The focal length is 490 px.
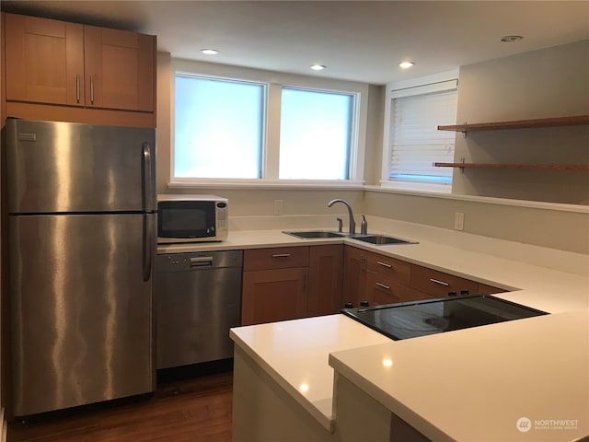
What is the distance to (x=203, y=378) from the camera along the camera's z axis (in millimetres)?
3225

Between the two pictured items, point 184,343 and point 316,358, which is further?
point 184,343

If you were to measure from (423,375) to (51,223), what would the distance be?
2.14 m

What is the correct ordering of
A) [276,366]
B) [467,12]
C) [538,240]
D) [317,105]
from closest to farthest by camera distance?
[276,366], [467,12], [538,240], [317,105]

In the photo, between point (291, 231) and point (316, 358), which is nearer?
point (316, 358)

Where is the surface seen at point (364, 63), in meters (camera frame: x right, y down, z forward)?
(0.51, -1.13, 3.50)

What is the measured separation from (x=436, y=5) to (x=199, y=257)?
194 cm

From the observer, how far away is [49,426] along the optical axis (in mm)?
2590

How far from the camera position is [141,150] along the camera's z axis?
2.62 m

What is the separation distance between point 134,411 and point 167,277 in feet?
2.56

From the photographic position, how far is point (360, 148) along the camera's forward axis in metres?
4.40

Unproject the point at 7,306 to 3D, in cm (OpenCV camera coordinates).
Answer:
(-149, 44, 252)

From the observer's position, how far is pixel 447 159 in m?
3.73

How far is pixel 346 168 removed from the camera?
4.45 m

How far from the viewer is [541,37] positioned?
2684mm

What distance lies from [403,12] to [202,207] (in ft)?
5.54

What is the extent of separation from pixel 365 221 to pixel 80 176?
2.28 meters

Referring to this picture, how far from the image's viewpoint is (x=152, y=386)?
2852mm

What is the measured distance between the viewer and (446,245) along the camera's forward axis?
11.6ft

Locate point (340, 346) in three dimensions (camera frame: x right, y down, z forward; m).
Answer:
(0.13, 0.37, 1.43)

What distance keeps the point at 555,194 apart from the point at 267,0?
199 centimetres

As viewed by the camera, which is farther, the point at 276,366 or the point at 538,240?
the point at 538,240

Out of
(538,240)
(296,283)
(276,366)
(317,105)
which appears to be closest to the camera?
(276,366)
